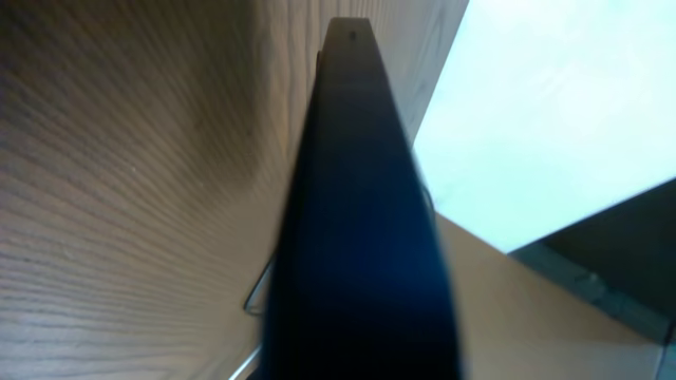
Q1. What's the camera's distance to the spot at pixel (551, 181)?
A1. 61.6 cm.

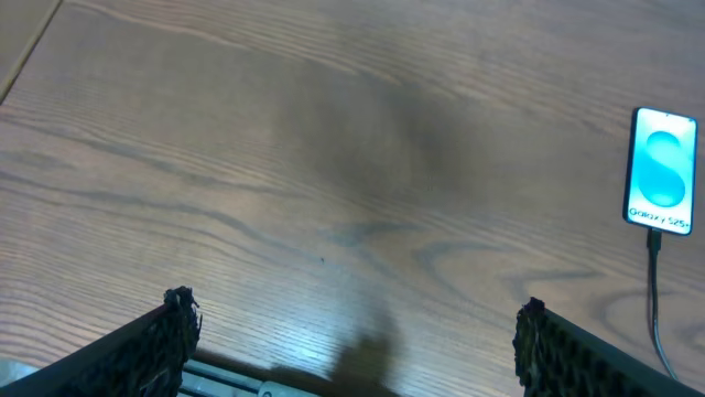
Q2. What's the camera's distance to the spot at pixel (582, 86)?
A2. 47.3 cm.

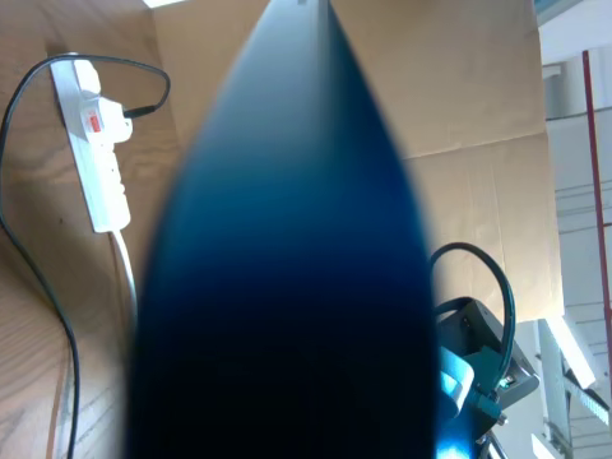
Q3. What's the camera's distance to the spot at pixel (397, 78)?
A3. 85.9 cm.

